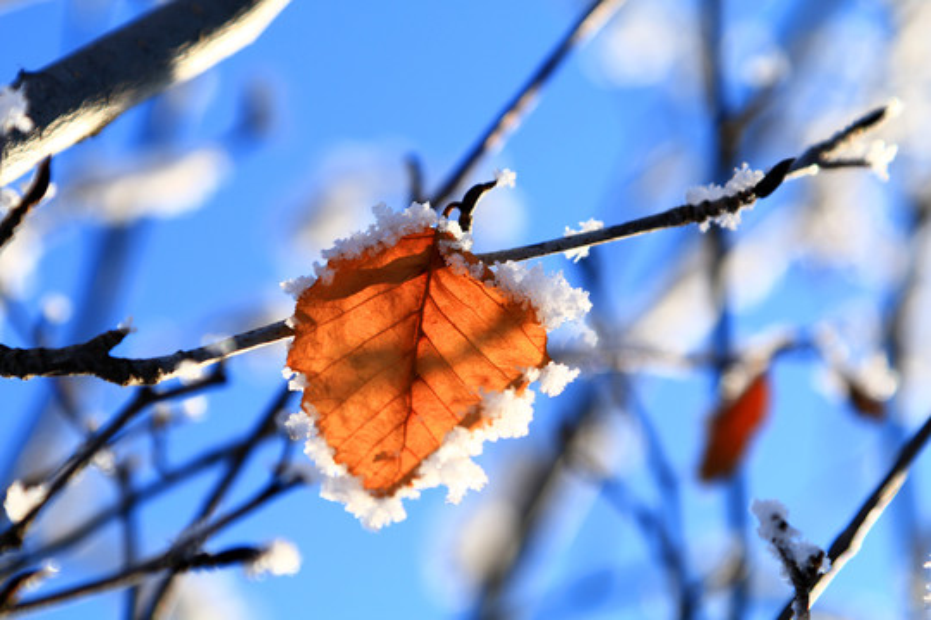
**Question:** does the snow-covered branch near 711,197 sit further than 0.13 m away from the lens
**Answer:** yes

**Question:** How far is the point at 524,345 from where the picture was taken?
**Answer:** 0.187 m

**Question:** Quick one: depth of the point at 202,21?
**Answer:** 0.186 m

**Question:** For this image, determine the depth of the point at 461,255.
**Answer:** 0.181 m

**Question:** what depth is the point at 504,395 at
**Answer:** 0.185 m

